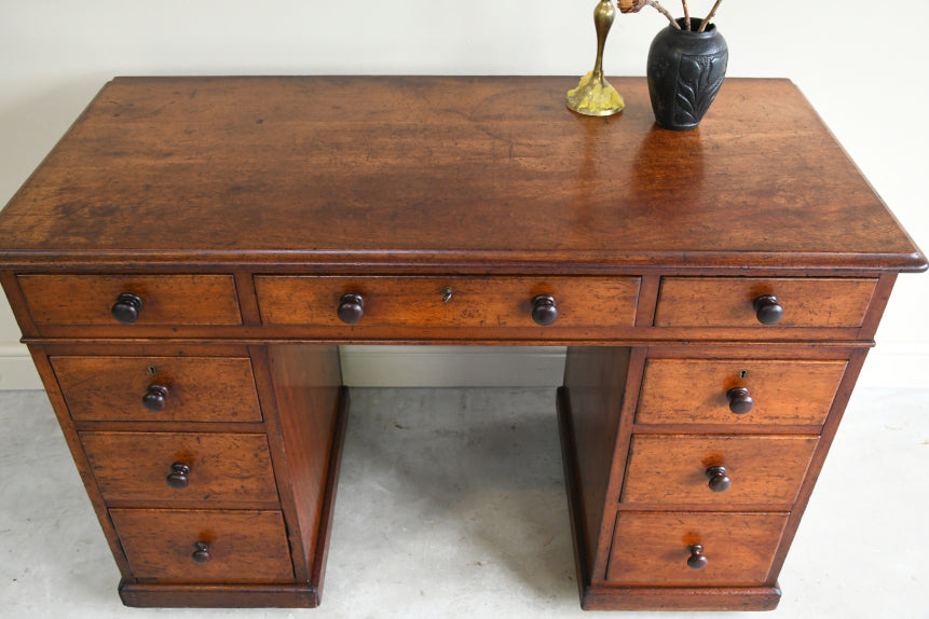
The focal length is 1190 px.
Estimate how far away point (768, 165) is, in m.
1.786
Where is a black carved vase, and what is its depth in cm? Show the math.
Pixel: (685, 73)
Edges: (671, 128), (699, 19)
Size in the image = √((699 - 671)² + (128 - 19)²) = 113 px
Real size ≈ 17.1 cm
Distance = focal length × real size / size in the image = 1190 × 17.1 / 113 = 180.1 cm
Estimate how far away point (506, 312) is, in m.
1.679
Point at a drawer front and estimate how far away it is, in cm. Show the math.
Pixel: (446, 302)
Edges: (258, 299), (633, 302)
Size in the image = √((633 - 258)² + (302 - 299)²) = 375 px
Real size ≈ 52.8 cm
Distance = focal length × real size / size in the image = 1190 × 52.8 / 375 = 167.6 cm
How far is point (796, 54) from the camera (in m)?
2.102
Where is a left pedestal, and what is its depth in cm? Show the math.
Pixel: (205, 465)
Edges: (32, 344), (324, 564)
Size in the image = √((324 - 32)² + (564 - 344)²) = 366 px
Real size ≈ 58.0 cm
Distance = focal length × real size / size in the image = 1190 × 58.0 / 366 = 188.6 cm
